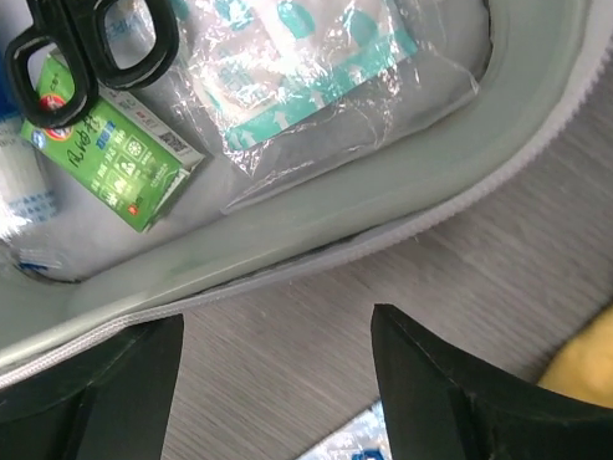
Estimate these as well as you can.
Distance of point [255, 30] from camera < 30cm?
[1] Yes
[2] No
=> 1
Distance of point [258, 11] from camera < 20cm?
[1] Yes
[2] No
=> 1
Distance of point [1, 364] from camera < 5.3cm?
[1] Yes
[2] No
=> 2
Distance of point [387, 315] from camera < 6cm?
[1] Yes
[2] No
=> 2
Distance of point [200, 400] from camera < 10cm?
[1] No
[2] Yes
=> 1
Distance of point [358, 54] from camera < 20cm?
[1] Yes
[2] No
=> 1
